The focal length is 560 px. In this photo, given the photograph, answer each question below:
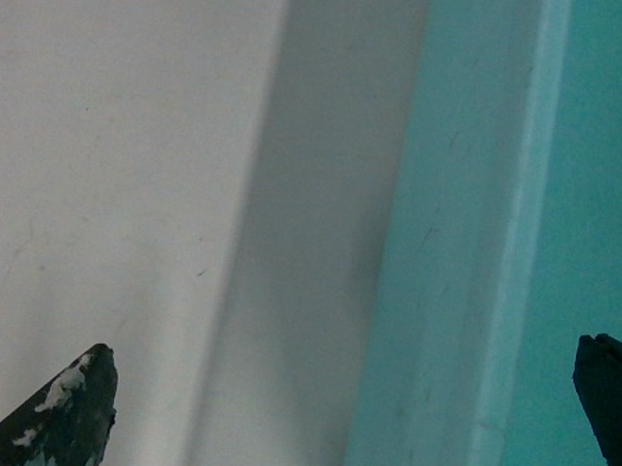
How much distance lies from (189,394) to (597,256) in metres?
0.121

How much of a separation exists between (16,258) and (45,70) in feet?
0.172

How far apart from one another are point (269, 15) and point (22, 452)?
5.73 inches

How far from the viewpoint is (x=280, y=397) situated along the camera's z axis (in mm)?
164

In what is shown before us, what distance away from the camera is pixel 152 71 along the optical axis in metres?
0.173

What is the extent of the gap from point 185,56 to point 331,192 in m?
0.062

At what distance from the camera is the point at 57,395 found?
0.262ft

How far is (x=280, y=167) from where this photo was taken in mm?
174

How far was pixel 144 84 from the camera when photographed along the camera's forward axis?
17.3 centimetres

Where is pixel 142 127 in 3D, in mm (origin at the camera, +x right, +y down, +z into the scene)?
(-47, -29, 155)

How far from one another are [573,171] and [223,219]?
0.100 meters

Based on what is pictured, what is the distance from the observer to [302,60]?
179 mm

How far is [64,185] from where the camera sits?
0.494 feet

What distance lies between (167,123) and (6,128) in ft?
0.140

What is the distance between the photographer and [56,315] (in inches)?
6.15

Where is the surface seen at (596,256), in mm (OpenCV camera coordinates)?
(80, 7, 158)

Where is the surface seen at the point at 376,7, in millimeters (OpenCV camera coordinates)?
(21, -73, 183)

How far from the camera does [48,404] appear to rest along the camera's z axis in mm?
78
